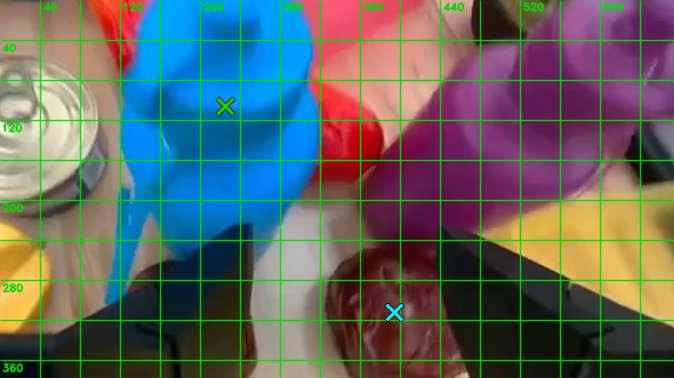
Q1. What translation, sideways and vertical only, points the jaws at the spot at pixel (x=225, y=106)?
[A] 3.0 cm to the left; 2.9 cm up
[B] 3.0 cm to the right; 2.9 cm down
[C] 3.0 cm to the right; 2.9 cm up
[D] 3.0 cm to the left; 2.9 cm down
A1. A

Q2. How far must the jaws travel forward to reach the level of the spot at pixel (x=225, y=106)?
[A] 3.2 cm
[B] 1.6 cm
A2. B

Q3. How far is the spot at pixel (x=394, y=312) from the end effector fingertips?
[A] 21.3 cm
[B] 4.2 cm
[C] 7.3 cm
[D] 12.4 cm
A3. D

